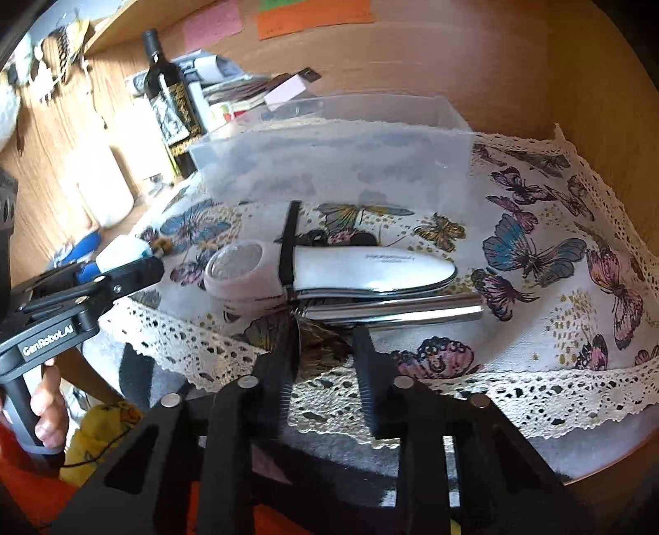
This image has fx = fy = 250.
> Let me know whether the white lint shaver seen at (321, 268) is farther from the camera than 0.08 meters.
yes
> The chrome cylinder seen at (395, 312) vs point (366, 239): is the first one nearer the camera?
yes
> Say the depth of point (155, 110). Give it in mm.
about 264 millimeters
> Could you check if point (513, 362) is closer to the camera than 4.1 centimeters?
no
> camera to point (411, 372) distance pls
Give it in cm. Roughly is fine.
about 11 centimeters
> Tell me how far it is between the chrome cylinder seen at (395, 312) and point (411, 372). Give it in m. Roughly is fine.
about 0.03 meters
